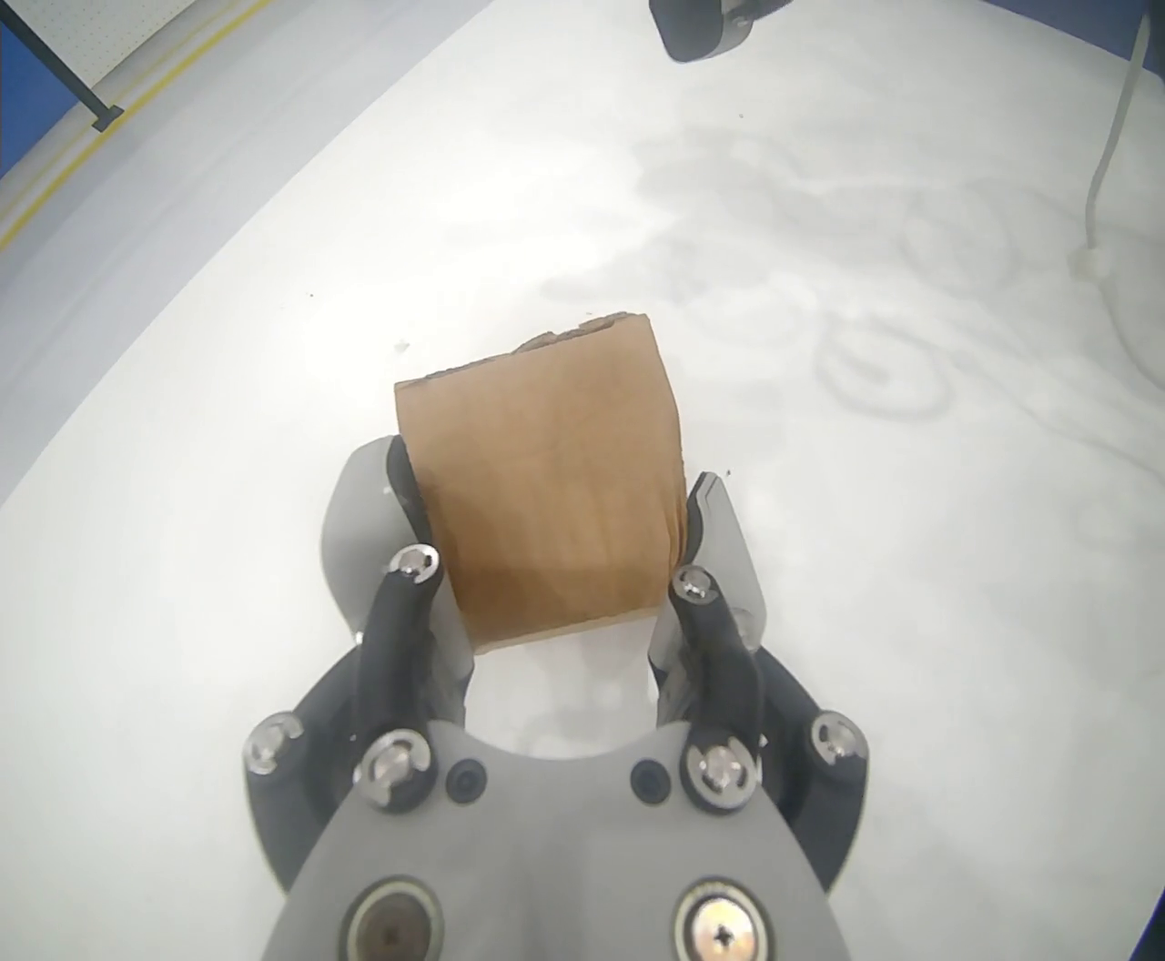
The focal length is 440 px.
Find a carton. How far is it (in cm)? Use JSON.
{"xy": [548, 481], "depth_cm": 11.3}
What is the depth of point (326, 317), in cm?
27.0
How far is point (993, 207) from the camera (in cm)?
21.6
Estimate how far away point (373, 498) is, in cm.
9.9
